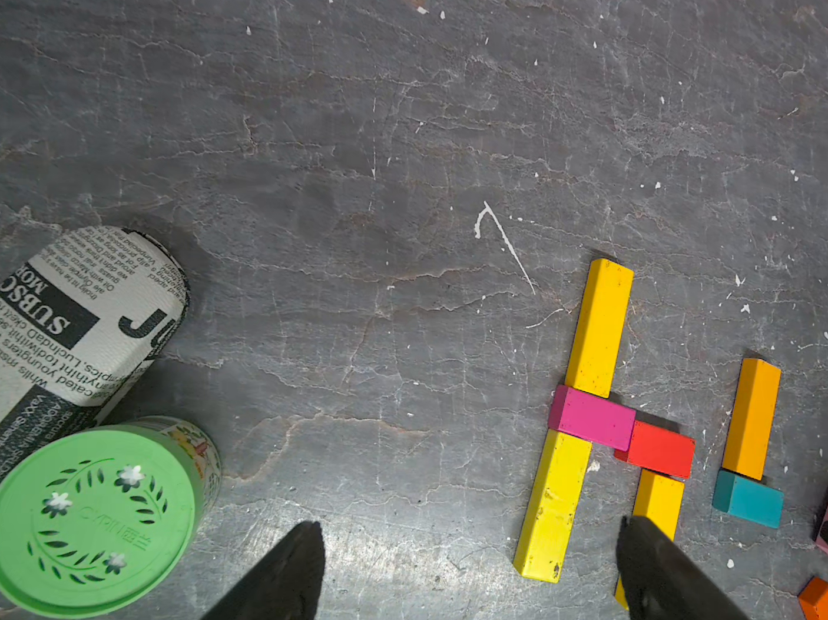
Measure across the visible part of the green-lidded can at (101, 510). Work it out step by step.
True span ≈ 6.7 cm
Edges: (79, 433), (129, 603)
Span in pixels = √((129 − 79)² + (603 − 433)²) = 177 px
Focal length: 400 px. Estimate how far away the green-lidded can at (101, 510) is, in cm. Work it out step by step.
Distance from the camera = focal length × true span ÷ span in pixels = 400 × 6.7 ÷ 177 = 15.1 cm
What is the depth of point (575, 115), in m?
0.301
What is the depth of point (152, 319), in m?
0.180
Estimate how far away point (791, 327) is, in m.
0.367
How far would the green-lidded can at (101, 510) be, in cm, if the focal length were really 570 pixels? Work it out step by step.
Distance from the camera = focal length × true span ÷ span in pixels = 570 × 6.7 ÷ 177 = 21.6 cm
